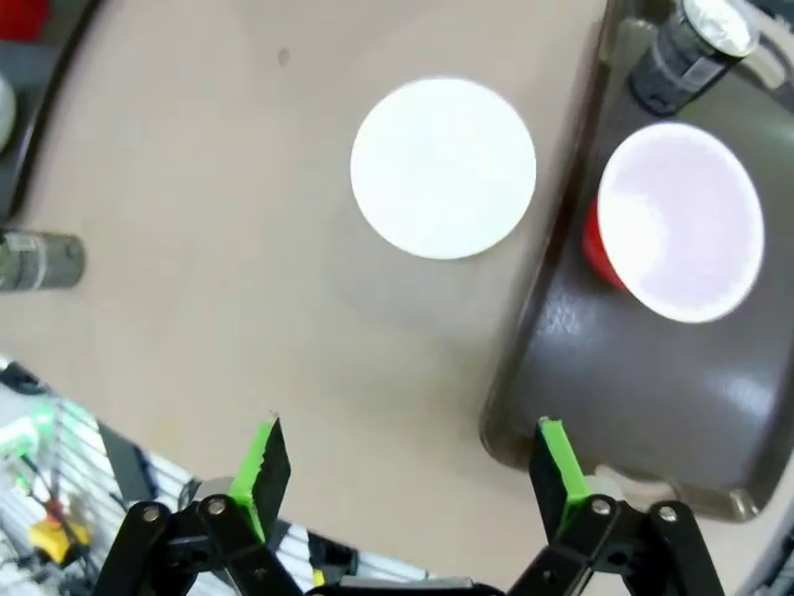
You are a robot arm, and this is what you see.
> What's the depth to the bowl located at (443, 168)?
26.3 cm
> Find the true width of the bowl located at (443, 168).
11.3 cm
